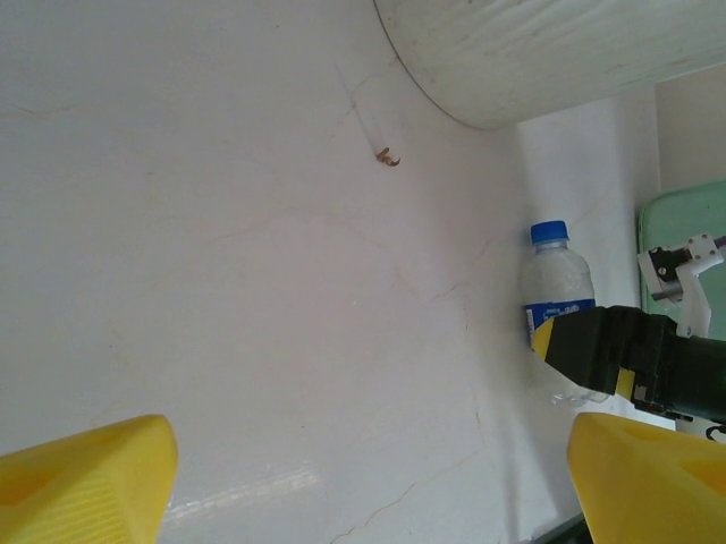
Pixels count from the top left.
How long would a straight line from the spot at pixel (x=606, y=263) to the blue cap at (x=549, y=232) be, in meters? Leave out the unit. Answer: 0.172
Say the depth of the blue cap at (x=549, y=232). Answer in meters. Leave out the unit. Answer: 0.391
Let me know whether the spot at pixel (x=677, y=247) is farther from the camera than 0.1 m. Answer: Yes.
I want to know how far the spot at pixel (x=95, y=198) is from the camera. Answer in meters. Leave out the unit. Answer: 0.204
